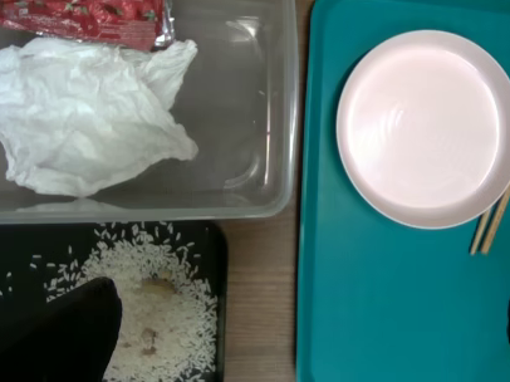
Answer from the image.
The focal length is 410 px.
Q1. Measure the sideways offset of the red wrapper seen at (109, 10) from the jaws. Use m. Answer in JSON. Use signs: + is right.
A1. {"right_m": -0.163}

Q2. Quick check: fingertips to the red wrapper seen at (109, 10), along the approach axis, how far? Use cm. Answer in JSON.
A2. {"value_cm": 26.7}

